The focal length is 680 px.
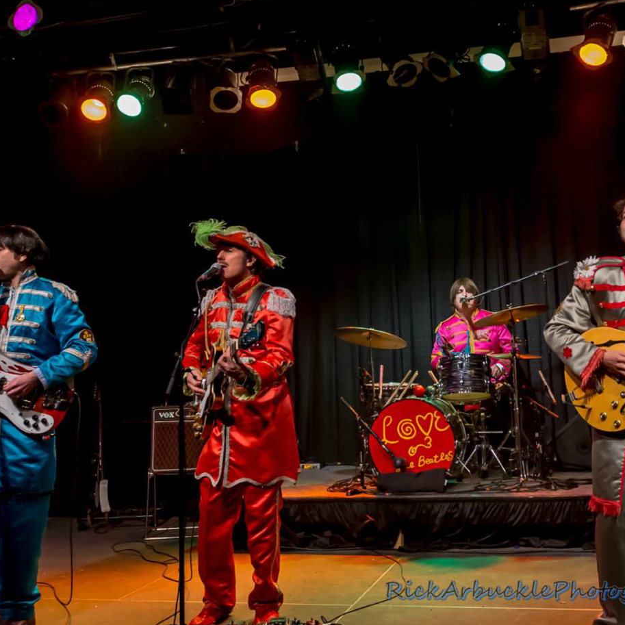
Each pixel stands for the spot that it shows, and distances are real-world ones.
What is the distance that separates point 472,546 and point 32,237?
4.06 metres

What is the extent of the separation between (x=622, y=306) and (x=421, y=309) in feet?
17.6

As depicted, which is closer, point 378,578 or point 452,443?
point 378,578

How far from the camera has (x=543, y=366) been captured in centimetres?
808

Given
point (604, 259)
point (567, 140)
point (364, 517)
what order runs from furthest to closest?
point (567, 140)
point (364, 517)
point (604, 259)

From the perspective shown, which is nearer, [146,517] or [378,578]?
[378,578]

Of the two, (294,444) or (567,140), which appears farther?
(567,140)

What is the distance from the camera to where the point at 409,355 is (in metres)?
8.62

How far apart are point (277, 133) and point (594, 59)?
3171mm

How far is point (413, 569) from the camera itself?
491 centimetres

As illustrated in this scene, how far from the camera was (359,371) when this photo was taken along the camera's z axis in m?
7.95

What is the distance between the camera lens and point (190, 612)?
394 cm

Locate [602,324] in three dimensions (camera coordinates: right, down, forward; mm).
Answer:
(1458, 62, 3385)

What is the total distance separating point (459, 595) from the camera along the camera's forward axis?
416 centimetres

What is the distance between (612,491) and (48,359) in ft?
9.78

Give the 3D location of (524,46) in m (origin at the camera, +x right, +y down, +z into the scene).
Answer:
(1.78, -2.23, 5.67)

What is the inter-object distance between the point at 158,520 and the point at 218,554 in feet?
14.6

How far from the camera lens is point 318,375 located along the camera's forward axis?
8897mm

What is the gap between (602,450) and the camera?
10.2ft

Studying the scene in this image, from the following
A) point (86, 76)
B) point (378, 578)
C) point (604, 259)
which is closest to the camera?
point (604, 259)

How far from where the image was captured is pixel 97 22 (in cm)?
582

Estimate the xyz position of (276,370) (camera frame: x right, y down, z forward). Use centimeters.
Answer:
(-19, 30, 349)

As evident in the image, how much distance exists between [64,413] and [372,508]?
284 cm
